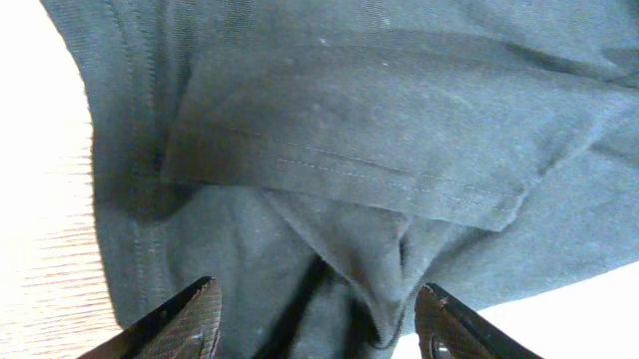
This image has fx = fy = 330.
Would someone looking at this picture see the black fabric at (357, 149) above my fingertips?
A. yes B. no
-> A
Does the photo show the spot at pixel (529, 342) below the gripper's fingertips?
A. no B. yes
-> B
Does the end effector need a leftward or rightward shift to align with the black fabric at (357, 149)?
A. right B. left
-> A
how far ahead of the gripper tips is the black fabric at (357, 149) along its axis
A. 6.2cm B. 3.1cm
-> A
